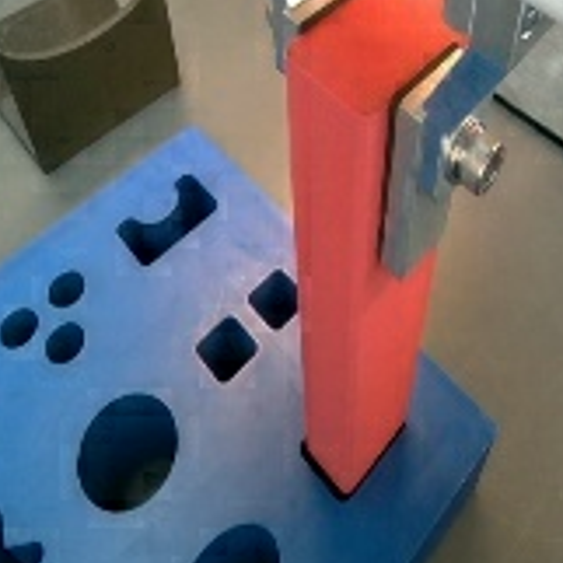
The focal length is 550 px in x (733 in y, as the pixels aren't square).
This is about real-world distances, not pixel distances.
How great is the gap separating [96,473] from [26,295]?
81 mm

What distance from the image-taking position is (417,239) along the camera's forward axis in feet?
0.43

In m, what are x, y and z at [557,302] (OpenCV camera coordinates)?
(0.172, 0.010, 0.327)

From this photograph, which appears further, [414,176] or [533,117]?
[533,117]

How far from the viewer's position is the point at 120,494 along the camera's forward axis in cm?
27.8

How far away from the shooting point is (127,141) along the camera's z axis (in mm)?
425

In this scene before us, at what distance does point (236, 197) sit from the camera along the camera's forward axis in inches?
12.46

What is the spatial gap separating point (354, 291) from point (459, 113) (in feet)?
0.17

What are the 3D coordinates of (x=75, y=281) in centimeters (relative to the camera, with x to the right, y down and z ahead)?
(-10.8, 0.0, 29.9)

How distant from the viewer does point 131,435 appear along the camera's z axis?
27.1cm

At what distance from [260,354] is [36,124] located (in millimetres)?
227

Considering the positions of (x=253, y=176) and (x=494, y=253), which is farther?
(x=253, y=176)

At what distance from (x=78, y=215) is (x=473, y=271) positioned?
0.24 meters

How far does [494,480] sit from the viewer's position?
27.5 centimetres

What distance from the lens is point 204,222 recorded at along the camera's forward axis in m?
0.31

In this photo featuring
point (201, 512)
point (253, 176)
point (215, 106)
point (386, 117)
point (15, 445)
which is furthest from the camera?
point (215, 106)

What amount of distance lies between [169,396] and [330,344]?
0.11 metres

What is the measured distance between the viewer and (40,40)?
45.3 centimetres

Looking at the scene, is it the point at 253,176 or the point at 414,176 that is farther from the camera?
the point at 253,176

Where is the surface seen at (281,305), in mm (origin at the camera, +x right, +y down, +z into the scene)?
(1, 10, 303)

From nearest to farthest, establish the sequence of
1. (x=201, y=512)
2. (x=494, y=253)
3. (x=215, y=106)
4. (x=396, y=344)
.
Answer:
(x=396, y=344), (x=201, y=512), (x=494, y=253), (x=215, y=106)

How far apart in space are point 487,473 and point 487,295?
92mm

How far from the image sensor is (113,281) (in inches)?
11.46
